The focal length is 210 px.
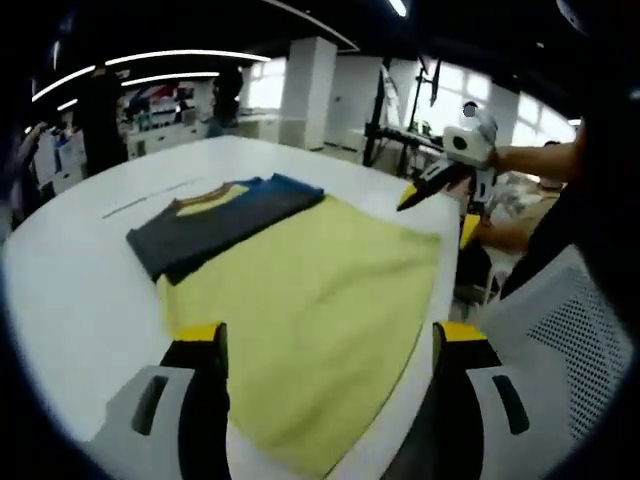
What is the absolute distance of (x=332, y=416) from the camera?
0.349ft

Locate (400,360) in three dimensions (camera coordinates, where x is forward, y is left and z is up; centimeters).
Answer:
(15.4, -6.2, -10.7)

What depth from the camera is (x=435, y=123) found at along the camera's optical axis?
11.344 feet

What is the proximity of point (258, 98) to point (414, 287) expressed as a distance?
5.922 meters

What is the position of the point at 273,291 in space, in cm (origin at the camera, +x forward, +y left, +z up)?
(20.1, 5.5, -5.5)

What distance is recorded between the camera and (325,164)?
643mm

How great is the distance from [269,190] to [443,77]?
4.720 meters

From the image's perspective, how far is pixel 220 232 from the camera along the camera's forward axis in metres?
0.262

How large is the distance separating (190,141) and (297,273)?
250.3cm

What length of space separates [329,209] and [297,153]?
0.453 m

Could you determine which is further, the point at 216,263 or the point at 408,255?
the point at 408,255

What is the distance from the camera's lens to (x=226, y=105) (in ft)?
5.895

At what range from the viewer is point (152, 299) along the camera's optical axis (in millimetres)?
157

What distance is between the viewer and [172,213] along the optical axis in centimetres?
28.5

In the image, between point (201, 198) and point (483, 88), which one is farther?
point (483, 88)

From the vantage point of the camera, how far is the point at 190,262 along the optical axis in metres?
0.206

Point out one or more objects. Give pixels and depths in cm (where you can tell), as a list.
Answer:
- white table (80, 290)
- yellow garment (320, 299): 20.3 cm

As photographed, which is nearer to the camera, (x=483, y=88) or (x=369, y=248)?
(x=369, y=248)
